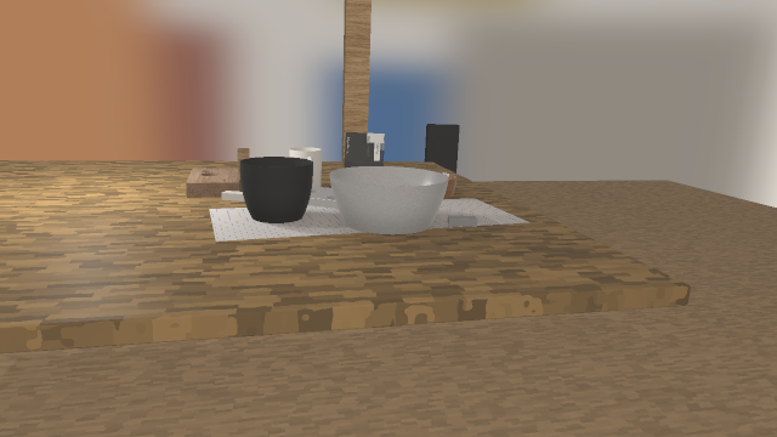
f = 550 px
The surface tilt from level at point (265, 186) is 86°.
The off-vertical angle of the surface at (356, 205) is 18°.
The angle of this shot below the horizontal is 14°.
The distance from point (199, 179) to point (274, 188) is 321mm.
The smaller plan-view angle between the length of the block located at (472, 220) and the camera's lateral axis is 1°.
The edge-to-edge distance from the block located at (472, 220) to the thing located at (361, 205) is 24mm.
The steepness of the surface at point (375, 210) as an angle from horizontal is 72°.
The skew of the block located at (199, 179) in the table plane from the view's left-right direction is 75°.
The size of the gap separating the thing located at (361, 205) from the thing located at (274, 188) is 32mm.
